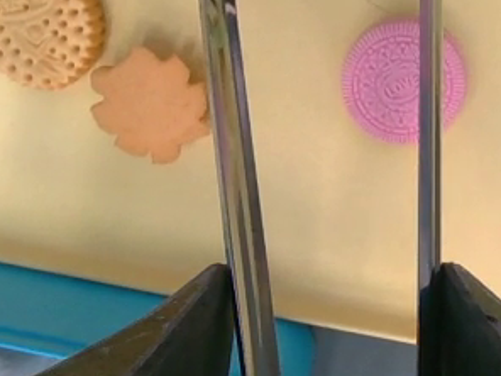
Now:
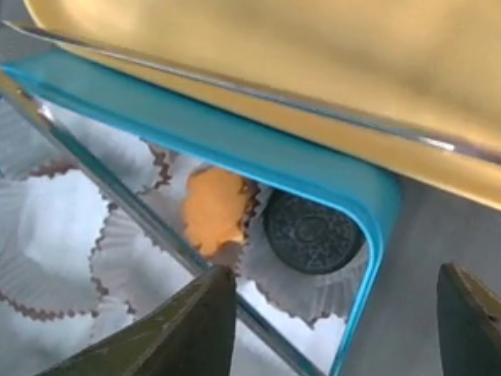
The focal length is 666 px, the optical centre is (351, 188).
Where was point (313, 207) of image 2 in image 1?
hidden
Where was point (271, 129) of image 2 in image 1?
[159, 296]
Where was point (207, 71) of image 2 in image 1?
[83, 247]
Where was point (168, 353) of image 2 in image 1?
on the gripper
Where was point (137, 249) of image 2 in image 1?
out of view
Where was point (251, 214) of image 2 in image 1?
out of view
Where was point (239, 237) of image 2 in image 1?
out of view
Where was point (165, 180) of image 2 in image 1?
hidden
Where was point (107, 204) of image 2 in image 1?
out of view
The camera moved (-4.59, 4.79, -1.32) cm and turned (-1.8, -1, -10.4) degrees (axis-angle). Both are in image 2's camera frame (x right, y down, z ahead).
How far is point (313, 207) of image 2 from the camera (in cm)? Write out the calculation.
Match in image 1: hidden, so can't triangulate
Depth by eye ~ 29.4 cm
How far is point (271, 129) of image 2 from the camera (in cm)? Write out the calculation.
Match in image 1: (159, 296)
Lens distortion: small
With the camera's turn undone = (159, 296) rotated by (1.8, 1, 10.4) degrees = (158, 239)
Parallax in x = 158 - 271 = -113 px
Pixels from centre = 158 - 351 = -193 px
Depth = (focal length * move right - pixels from centre * move ahead) / parallax = (666 * (-4.59) - (-193) * (-1.32)) / (-113) = (-3056.94 - 254.76) / (-113) = -3311.7 / (-113) = 29.3 cm
